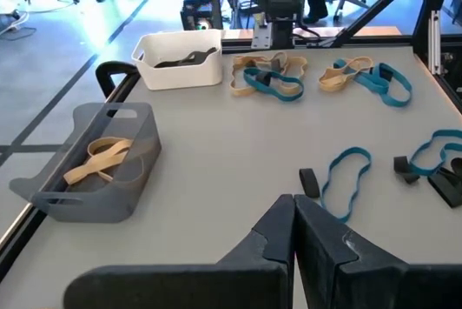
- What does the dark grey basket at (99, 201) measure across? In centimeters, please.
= 21.3
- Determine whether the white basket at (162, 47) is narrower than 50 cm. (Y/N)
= Y.
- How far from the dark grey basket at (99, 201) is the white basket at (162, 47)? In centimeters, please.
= 49.3
